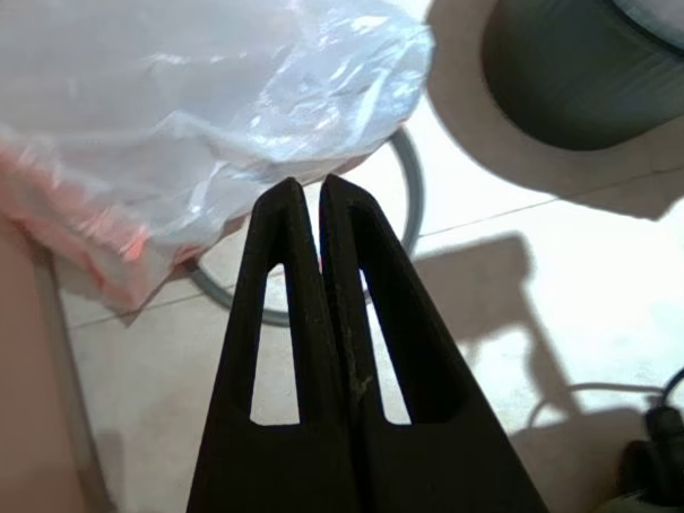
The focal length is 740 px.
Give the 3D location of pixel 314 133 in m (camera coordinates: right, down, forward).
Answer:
(-0.028, -0.109, 0.649)

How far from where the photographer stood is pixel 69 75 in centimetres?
52.1

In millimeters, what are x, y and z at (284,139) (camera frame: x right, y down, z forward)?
(-54, -102, 637)

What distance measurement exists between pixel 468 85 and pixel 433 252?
0.18 m

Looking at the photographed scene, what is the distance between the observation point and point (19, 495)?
50.8 centimetres

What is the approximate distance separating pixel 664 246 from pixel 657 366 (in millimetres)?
116

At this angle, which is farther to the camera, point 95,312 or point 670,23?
point 95,312

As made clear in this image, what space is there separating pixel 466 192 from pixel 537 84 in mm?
130

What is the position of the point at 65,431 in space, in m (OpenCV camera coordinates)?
(-0.243, 0.152, 0.621)

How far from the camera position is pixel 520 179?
2.486 ft

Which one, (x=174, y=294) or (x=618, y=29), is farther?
(x=174, y=294)

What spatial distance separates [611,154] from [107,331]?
52.7 centimetres

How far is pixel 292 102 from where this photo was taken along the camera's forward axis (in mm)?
640

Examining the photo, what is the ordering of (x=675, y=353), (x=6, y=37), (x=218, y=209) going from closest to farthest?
(x=6, y=37) < (x=218, y=209) < (x=675, y=353)

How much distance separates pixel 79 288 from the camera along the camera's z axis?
70.4 centimetres

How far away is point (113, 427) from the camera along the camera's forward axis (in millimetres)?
682

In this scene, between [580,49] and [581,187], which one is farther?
[581,187]

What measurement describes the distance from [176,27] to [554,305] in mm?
436

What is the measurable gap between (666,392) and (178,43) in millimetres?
551

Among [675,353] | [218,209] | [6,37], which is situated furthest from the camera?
[675,353]

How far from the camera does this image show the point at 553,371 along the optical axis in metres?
0.73

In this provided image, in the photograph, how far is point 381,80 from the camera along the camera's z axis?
68.3 centimetres

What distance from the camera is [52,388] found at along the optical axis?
0.62 meters
